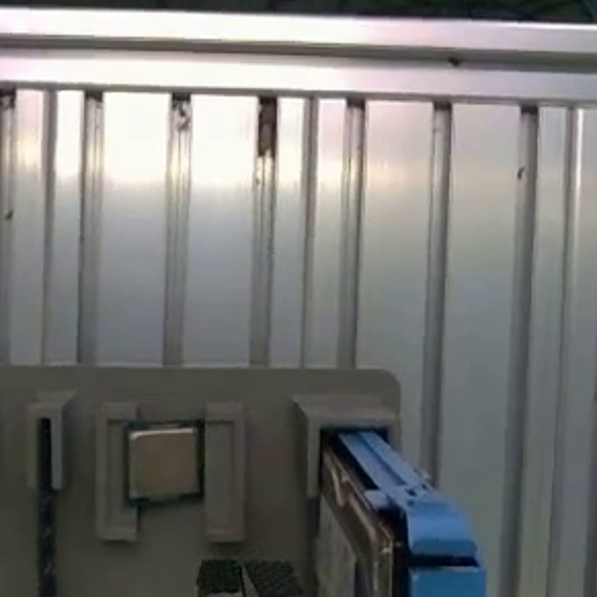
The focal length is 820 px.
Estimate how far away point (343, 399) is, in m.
0.361
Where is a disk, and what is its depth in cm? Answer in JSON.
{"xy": [396, 534], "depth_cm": 22.6}
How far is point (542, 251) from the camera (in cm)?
37.3
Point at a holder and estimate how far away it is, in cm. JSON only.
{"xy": [9, 405], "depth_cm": 36.7}
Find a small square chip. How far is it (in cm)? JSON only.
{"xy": [165, 462], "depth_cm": 35.8}
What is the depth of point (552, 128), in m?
0.371
